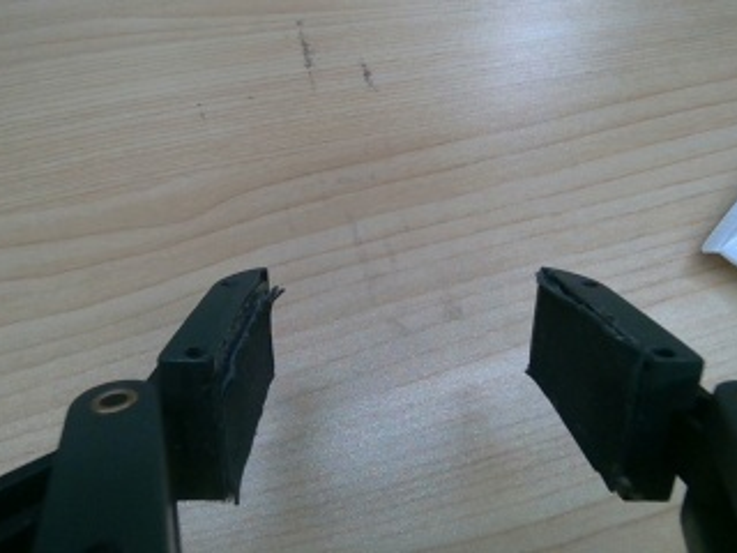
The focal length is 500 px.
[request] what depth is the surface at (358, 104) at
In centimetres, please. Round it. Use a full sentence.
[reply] Seen from the camera, the surface at (358, 104) lies at a depth of 18 centimetres.
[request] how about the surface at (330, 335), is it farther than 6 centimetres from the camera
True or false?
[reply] true
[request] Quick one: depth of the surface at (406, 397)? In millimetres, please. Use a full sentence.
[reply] The distance from the camera to the surface at (406, 397) is 131 millimetres.
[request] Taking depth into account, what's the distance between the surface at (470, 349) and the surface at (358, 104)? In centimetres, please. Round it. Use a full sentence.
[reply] The distance from the surface at (470, 349) to the surface at (358, 104) is 10 centimetres.
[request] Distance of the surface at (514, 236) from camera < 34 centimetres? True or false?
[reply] true
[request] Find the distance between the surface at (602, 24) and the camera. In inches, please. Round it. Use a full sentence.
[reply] The surface at (602, 24) has a depth from the camera of 8 inches.
